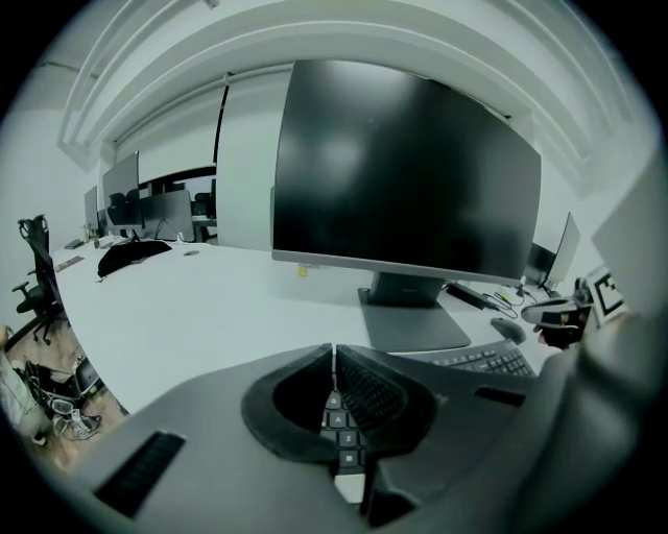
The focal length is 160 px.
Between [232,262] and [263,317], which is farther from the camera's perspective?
[232,262]

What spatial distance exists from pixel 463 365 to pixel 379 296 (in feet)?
0.67

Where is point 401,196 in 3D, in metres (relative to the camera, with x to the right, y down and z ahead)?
(0.093, -0.096, 0.196)

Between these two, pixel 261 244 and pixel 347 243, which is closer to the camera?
pixel 347 243

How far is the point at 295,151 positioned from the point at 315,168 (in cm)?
3.6

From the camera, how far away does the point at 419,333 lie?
0.844ft

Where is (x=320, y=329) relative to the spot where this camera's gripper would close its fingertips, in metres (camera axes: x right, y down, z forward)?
(-0.030, 0.055, 0.151)

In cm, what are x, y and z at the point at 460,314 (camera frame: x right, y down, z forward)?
(32.8, 12.4, 33.3)

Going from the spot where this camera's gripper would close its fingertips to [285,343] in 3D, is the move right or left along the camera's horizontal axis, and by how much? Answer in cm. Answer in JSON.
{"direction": "left", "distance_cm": 8.2}

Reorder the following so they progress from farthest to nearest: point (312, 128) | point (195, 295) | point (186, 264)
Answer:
1. point (186, 264)
2. point (195, 295)
3. point (312, 128)

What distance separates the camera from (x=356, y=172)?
0.19 metres

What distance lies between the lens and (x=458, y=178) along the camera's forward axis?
18.3cm

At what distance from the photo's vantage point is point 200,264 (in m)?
0.43

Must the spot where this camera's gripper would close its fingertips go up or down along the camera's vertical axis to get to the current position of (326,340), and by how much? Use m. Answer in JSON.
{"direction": "down", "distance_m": 0.065}

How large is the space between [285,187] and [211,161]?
1.01 m

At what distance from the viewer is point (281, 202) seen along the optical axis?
201 mm

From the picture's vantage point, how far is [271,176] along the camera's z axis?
2.395 feet

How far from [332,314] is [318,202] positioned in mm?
206

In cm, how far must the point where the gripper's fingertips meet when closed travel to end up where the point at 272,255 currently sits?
16.5

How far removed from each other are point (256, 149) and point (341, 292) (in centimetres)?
87.4

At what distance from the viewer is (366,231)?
21.3 cm

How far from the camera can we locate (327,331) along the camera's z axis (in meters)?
0.26

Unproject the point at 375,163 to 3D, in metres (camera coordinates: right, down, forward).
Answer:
(0.055, -0.136, 0.183)

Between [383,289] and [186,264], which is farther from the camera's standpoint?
[186,264]

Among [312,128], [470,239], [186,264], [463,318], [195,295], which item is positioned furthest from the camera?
[186,264]

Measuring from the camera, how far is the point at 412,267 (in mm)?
227

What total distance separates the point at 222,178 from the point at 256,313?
917mm
